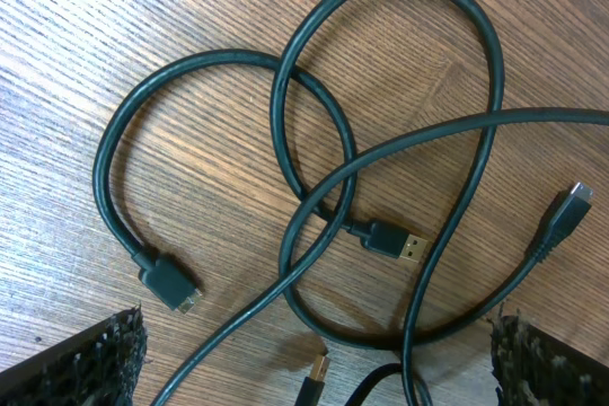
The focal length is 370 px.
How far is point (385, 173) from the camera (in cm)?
16.7
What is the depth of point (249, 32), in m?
0.139
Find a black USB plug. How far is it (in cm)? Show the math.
Position in the image: (166, 280)
Opposite edges: (153, 291), (178, 266)
Size in the image = √((178 - 153)² + (291 - 266)²) = 35 px
Physical size ≈ 1.5 cm
Depth = focal length · physical size / size in the image = 370 · 1.5 / 35 = 15.9 cm
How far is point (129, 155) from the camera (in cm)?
14.5
